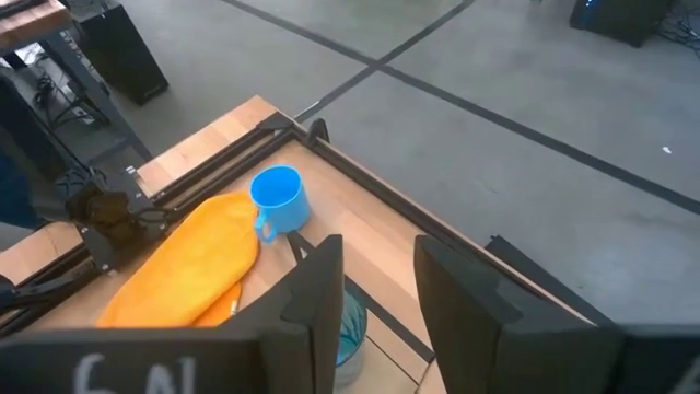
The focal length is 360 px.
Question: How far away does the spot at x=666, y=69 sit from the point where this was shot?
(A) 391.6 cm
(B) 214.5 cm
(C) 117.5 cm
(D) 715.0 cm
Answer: (B)

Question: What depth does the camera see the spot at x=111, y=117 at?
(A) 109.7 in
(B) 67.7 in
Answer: (B)

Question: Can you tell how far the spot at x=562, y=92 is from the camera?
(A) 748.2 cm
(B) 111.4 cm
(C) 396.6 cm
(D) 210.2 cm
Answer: (D)

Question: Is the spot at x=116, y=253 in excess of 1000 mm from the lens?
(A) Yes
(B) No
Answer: (B)

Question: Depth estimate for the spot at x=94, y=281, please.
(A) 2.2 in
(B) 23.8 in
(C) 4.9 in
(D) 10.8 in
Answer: (B)

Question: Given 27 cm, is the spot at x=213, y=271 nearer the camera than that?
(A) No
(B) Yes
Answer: (A)

